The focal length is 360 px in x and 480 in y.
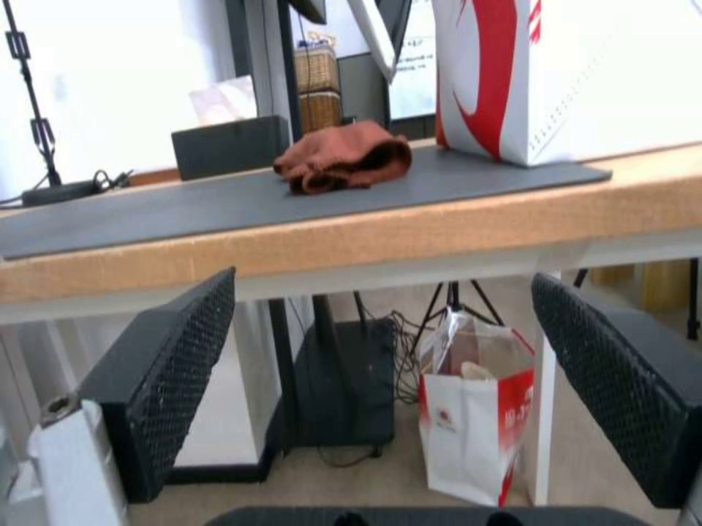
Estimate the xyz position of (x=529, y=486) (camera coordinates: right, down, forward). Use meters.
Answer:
(0.471, 0.440, 0.949)

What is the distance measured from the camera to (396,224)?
0.707 ft

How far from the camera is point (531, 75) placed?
258 millimetres

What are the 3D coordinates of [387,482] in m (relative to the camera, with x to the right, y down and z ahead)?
(0.101, 0.475, 1.042)

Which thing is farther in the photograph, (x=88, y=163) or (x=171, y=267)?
(x=88, y=163)

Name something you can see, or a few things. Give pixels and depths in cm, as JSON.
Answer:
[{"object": "rust-red towel", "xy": [344, 158], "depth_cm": 30.1}]

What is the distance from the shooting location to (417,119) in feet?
7.960

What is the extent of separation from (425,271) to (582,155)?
0.487ft

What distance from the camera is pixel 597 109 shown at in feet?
0.864

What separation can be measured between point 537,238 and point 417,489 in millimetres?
941

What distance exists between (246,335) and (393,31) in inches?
30.17

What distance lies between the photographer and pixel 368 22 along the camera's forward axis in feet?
2.910

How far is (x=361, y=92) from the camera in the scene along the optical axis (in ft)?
8.825

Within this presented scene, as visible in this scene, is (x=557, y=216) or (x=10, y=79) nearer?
(x=557, y=216)

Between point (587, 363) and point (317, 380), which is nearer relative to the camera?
point (587, 363)

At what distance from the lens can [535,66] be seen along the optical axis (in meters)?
0.257

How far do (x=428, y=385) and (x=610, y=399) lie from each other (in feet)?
2.952

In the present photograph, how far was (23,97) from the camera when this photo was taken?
0.940 m
